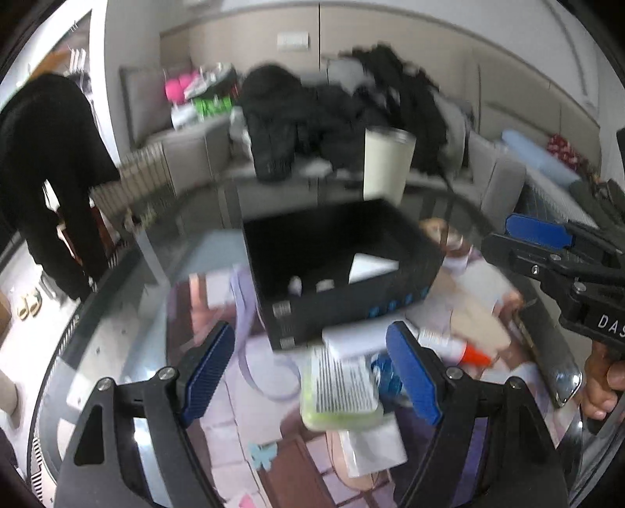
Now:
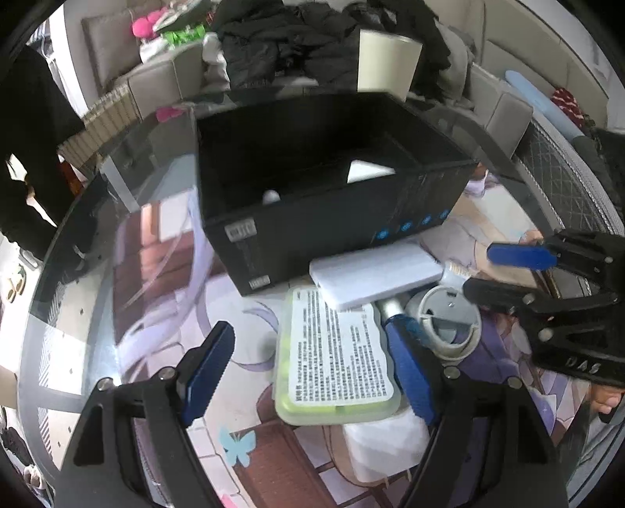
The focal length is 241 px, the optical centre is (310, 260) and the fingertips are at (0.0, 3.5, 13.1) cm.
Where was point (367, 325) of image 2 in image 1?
[361, 369]
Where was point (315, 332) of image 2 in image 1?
[326, 374]
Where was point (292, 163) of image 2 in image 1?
[310, 255]
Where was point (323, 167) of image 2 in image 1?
[334, 258]
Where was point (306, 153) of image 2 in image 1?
[320, 247]
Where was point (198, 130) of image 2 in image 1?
[242, 228]
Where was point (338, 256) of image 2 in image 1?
[342, 324]
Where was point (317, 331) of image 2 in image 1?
[328, 373]
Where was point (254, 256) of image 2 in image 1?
[287, 325]
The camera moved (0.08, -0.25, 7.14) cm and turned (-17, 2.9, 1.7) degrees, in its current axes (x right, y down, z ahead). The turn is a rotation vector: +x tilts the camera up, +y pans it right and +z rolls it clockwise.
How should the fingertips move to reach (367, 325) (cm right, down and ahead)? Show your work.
Same point in image 1: (361, 369)
Lens distortion: too large to triangulate
Depth by eye: about 11.5 cm
Right of the camera: about 2.8 cm
Down from the camera: about 3.3 cm
Offset = (right, down, depth) - fingertips = (2.8, 3.3, 11.5) - (0.0, 3.5, 13.1) = (2.8, -0.2, -1.6) cm
Between the fingers? maybe
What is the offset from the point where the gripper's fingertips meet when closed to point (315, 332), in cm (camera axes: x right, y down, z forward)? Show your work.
Same point in image 1: (326, 374)
Lens distortion: too large to triangulate
Depth by eye: about 11.1 cm
Right of the camera: about 0.2 cm
Down from the camera: about 3.5 cm
Offset = (right, down, depth) - fingertips = (0.2, 3.5, 11.1) - (0.0, 3.5, 13.1) = (0.2, 0.0, -2.0) cm
Between the fingers? yes
